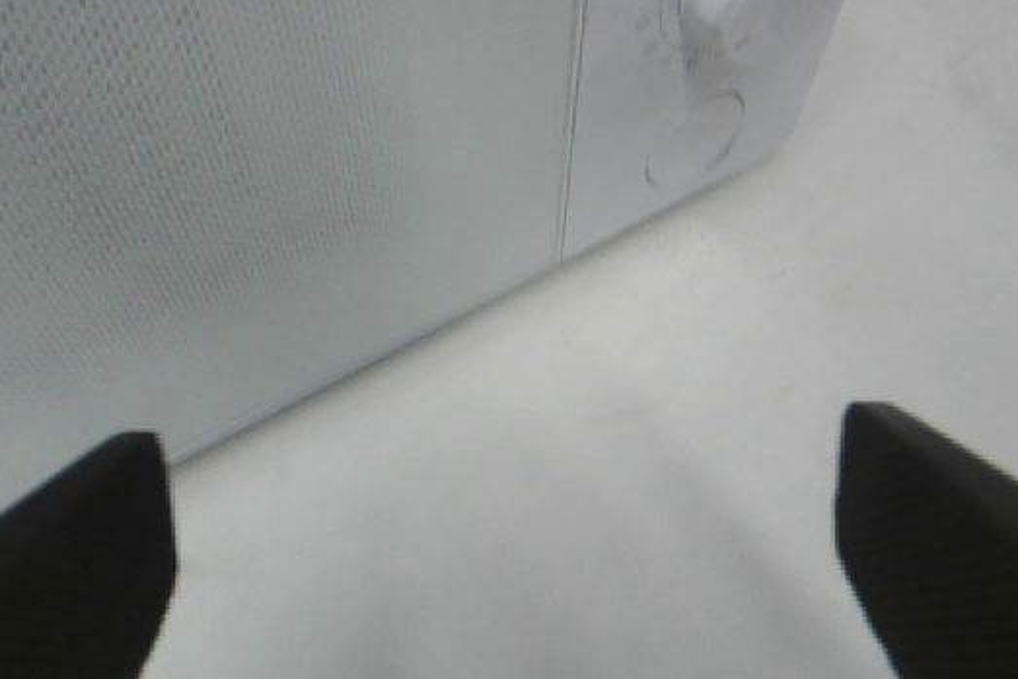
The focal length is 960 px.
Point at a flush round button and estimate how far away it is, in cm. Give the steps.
Position in the image: (693, 152)
Endpoints: (654, 186), (745, 101)
Apparent size = √((745 - 654)² + (186 - 101)²) = 125 px
Physical size ≈ 3.7 cm
Depth = focal length · physical size / apparent size = 960 · 3.7 / 125 = 28.4 cm
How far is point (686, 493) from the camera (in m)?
0.279
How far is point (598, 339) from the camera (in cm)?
31.0
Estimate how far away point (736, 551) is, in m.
0.269
